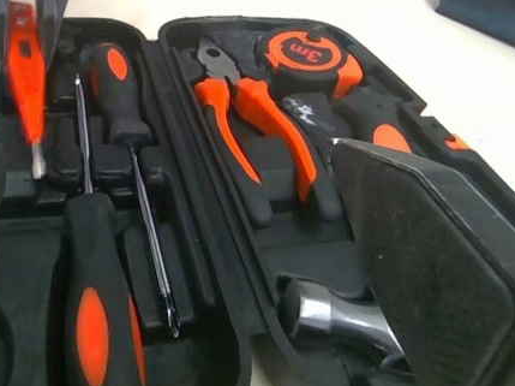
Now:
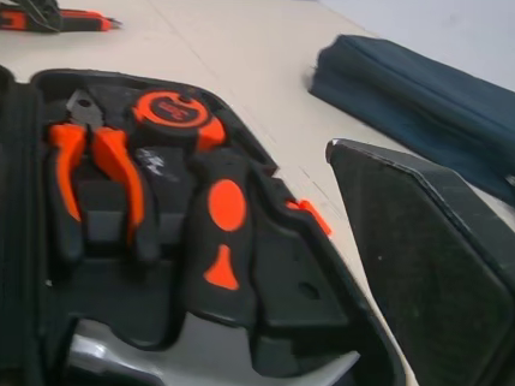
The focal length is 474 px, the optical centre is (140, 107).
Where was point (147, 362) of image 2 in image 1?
[367, 316]
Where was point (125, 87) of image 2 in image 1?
[248, 30]
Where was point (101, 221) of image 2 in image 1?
[275, 180]
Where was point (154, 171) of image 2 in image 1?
[307, 121]
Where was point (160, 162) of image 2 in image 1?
[309, 111]
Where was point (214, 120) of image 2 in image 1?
[349, 58]
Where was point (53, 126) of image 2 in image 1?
[197, 84]
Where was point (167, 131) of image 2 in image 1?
[306, 76]
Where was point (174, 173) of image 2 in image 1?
[327, 121]
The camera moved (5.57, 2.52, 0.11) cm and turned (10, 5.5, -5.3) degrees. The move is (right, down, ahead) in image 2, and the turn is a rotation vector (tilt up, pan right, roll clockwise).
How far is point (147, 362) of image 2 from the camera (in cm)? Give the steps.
Match in image 1: (367, 316)
Lens distortion: small
Without the rotation = (367, 316) rotated by (-10, -5.5, 5.3) degrees = (308, 433)
Disparity in x = 308 - 147 = 161 px
Pixels from centre = 308 - 140 = 168 px
Depth = (focal length · move right - pixels from centre · move ahead) / disparity = (474 · 5.57 - 168 · 0.11) / 161 = (2640.18 - 18.48) / 161 = 2621.7 / 161 = 16.3 cm
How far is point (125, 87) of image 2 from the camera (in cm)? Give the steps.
Match in image 1: (248, 30)
Lens distortion: small
Without the rotation = (248, 30) rotated by (-10, -5.5, 5.3) degrees = (203, 122)
Disparity in x = 203 - 125 = 78 px
Pixels from centre = 203 - 140 = 63 px
Depth = (focal length · move right - pixels from centre · move ahead) / disparity = (474 · 5.57 - 63 · 0.11) / 78 = (2640.18 - 6.93) / 78 = 2633.25 / 78 = 33.8 cm
